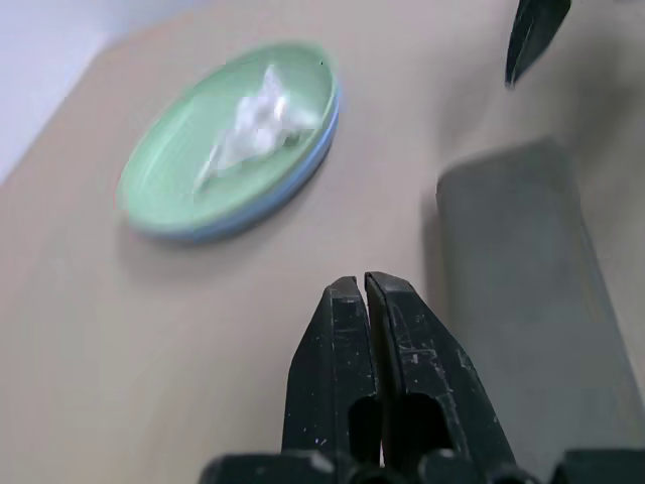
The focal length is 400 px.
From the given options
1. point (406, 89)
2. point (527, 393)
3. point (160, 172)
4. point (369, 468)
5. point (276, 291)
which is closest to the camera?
point (369, 468)

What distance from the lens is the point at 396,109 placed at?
258mm

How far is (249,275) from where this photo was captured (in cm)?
23.4

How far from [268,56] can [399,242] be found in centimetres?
20.7

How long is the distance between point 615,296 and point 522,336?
0.049 m

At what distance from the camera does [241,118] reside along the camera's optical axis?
0.301m

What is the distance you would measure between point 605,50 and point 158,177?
30.5 centimetres

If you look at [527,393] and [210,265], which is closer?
[527,393]

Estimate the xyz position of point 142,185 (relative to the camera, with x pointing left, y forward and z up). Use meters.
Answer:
(0.139, 0.308, 0.046)

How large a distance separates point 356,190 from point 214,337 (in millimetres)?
116

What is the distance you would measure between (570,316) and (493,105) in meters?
0.139

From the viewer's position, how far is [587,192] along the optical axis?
0.590 ft

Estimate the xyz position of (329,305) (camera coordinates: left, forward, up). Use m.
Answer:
(-0.001, 0.081, -0.012)

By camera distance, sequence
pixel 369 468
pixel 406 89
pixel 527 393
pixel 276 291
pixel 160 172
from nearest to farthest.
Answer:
pixel 369 468 → pixel 527 393 → pixel 276 291 → pixel 406 89 → pixel 160 172

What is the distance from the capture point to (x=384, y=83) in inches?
10.89

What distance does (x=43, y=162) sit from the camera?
1.519ft

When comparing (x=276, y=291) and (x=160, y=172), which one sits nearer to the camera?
(x=276, y=291)

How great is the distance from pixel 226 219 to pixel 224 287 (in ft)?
0.144

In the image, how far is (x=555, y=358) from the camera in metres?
0.129

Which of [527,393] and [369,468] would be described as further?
[527,393]

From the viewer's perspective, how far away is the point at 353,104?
279 millimetres

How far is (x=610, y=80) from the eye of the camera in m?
0.204

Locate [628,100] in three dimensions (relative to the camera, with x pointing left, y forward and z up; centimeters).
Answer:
(-15.1, 19.5, 7.2)
